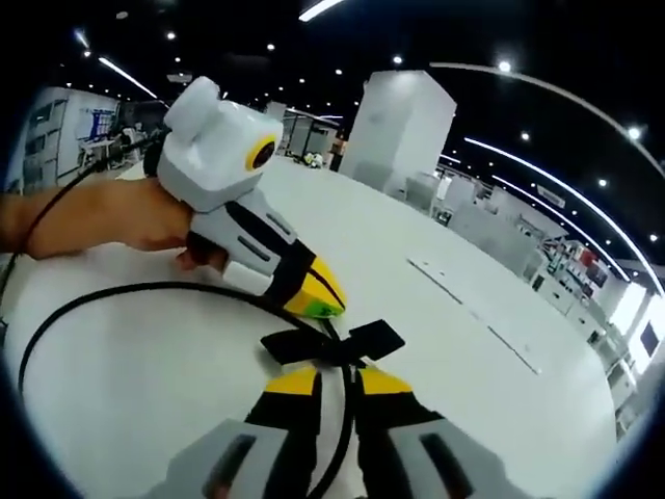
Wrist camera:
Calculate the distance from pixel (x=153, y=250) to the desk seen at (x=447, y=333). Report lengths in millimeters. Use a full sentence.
Measured in 3D, the distance from pixel (x=153, y=250) to the desk seen at (x=447, y=333) is 305 mm.

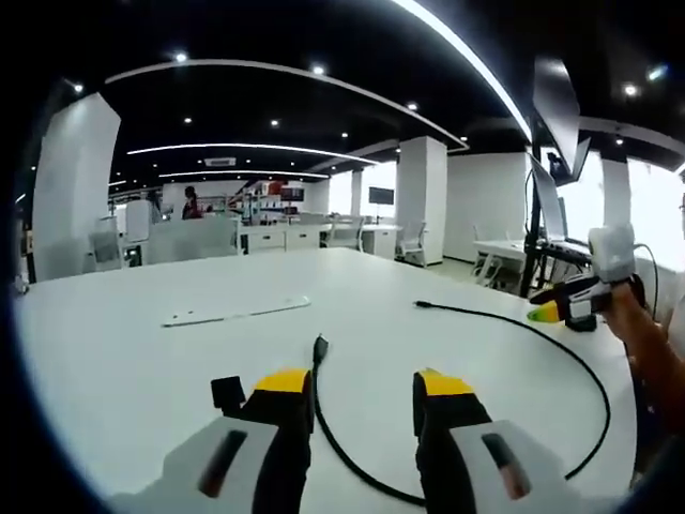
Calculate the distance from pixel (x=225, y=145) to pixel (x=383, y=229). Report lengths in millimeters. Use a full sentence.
Measured in 3D, the distance from pixel (x=225, y=145) to pixel (x=383, y=229) is 3948 mm.

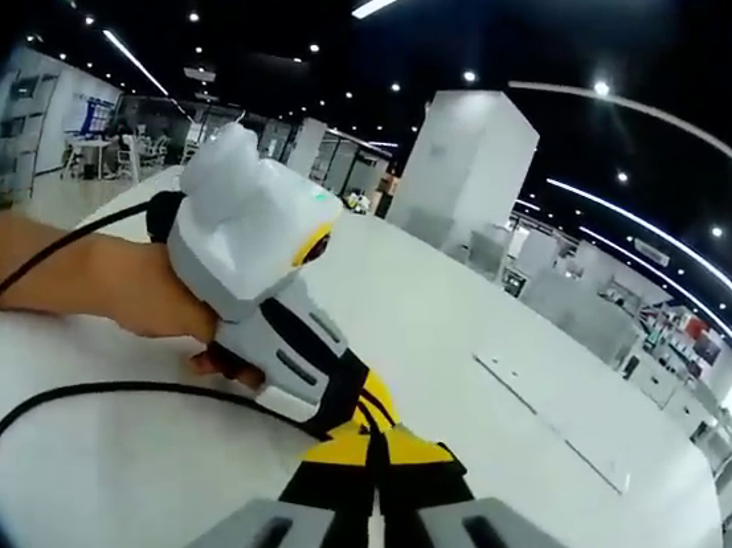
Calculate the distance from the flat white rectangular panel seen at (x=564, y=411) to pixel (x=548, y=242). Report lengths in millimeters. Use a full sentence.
Measured in 3D, the distance from the flat white rectangular panel seen at (x=564, y=411) to pixel (x=548, y=242) is 2185 mm.

